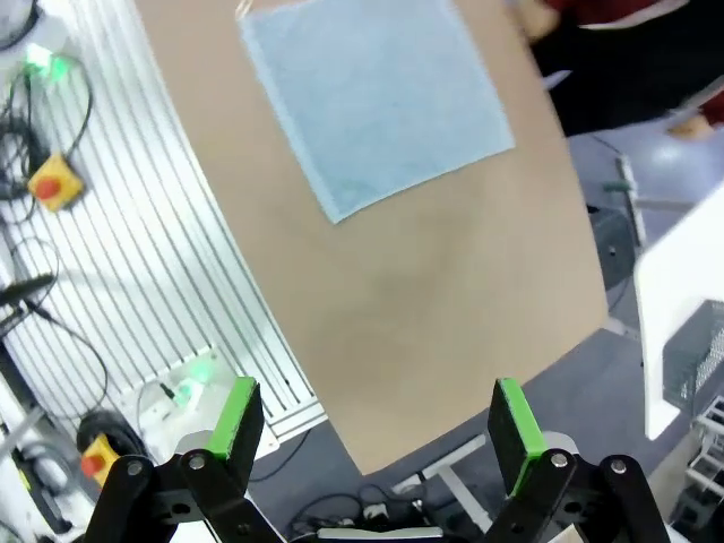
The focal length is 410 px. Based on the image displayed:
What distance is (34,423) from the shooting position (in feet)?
1.902

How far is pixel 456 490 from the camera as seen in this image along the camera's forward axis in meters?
1.535

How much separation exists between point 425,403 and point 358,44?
0.590 metres

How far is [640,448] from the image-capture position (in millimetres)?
2287

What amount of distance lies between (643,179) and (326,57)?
212.1 cm

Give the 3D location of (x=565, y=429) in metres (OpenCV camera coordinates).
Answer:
(1.117, 0.830, 1.984)

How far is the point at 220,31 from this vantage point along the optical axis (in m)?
0.491

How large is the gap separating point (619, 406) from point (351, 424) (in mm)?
2231

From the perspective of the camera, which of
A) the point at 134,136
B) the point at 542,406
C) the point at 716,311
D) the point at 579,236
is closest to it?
the point at 134,136

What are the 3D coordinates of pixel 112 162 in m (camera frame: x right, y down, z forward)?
(-0.437, -0.204, 0.600)

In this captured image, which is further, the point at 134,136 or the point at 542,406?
the point at 542,406

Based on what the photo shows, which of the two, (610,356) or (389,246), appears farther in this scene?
(610,356)

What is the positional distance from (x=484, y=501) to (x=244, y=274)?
74.67 inches

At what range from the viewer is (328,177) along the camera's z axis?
570mm

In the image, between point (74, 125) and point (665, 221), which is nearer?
point (74, 125)

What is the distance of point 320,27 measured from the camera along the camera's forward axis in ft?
1.735

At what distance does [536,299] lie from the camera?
2.308 feet

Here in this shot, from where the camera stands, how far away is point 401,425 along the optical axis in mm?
670

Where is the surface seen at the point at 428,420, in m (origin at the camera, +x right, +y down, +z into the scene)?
(0.112, 0.245, 0.683)

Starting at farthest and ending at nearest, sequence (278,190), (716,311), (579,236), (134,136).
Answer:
(716,311) → (579,236) → (134,136) → (278,190)

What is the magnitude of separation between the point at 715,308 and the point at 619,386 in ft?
4.693

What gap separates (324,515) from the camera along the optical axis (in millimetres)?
1679

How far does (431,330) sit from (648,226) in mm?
2049
